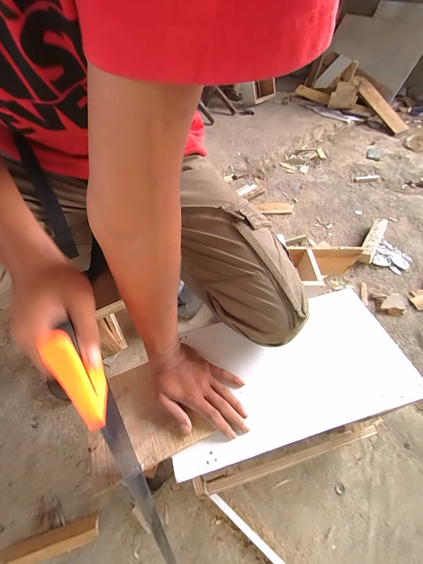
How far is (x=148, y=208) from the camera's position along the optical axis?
19.0cm

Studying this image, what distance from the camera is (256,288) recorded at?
37.4 cm

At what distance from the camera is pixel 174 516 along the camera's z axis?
0.520 metres

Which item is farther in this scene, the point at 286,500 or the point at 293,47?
the point at 286,500

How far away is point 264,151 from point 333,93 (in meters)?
0.720

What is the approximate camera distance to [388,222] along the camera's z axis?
106.8 centimetres

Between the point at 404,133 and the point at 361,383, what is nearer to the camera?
the point at 361,383

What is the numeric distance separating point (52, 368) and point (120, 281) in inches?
3.92

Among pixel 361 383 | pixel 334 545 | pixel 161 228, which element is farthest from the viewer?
pixel 334 545

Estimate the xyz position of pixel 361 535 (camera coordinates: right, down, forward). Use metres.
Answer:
(0.298, 0.505, 0.505)

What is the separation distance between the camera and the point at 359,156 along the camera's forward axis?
4.564ft

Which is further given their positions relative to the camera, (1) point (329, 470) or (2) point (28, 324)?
(1) point (329, 470)

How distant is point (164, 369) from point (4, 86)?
1.148 ft

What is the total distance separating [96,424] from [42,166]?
14.07 inches

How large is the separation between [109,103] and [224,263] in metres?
0.264

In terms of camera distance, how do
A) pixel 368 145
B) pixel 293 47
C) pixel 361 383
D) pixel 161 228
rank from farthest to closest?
pixel 368 145, pixel 361 383, pixel 161 228, pixel 293 47

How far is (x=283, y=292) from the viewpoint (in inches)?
14.75

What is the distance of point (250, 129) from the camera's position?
1521mm

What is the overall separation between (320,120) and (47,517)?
2102mm

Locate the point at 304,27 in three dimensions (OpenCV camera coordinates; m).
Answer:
(0.047, -0.129, 0.128)

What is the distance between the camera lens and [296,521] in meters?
0.517

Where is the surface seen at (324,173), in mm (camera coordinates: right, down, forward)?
(587, -565, 1318)

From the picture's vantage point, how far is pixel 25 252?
0.812 ft
